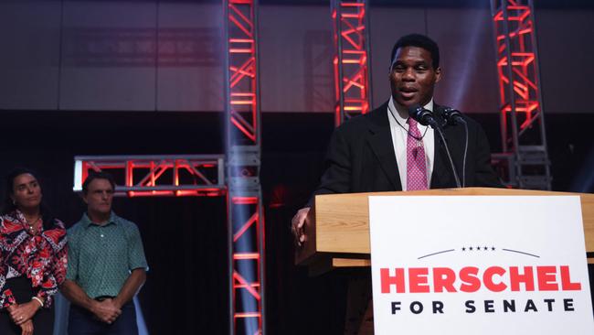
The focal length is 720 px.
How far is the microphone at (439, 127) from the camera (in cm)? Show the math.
Edge pixels: (410, 108), (462, 186)
Real span across the view: about 23.3 cm
Span in pixels = sqrt((462 - 410)^2 + (186 - 108)^2) = 94 px
Depth = focal length * real span / span in pixels = 720 * 23.3 / 94 = 178.5 cm
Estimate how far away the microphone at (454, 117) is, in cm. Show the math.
Edge pixels: (441, 116), (463, 116)
Real span across the view: about 5.7 cm
Span in pixels = 463 - 441 = 22 px
Depth = focal length * real span / span in pixels = 720 * 5.7 / 22 = 186.5 cm
